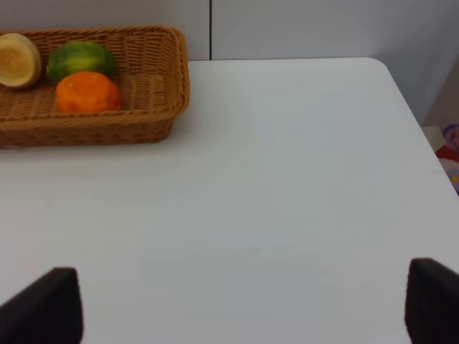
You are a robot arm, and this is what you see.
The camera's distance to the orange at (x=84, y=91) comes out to 503 millimeters.
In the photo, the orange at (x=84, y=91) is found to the left of the gripper.
